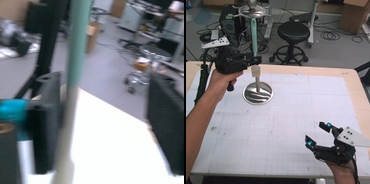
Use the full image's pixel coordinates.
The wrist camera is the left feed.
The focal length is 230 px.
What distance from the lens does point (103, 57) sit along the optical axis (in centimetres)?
302.5

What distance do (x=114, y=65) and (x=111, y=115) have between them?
7.501 feet

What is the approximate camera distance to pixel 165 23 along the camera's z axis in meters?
3.568

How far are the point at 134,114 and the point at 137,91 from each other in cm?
49.9

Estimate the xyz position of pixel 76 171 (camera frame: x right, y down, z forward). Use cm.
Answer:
(-3.0, 14.8, 43.1)

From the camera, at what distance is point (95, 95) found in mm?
2054

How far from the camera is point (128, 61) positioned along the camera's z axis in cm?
315.9

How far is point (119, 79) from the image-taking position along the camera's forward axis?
2.529 metres

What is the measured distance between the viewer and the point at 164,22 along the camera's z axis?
3.573 m

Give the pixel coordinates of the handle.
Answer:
(73, 84)

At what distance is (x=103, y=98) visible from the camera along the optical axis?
2.048m

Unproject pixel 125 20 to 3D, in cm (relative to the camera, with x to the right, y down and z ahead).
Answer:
(64.4, -139.8, 435.2)

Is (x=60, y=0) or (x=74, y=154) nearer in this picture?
(x=74, y=154)

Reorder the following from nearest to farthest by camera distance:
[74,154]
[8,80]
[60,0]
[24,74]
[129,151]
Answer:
[74,154]
[129,151]
[60,0]
[8,80]
[24,74]

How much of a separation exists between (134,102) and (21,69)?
3.669ft

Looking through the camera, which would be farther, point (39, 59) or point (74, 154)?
point (39, 59)

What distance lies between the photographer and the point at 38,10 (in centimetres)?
300.1

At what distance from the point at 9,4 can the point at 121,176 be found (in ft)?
9.606
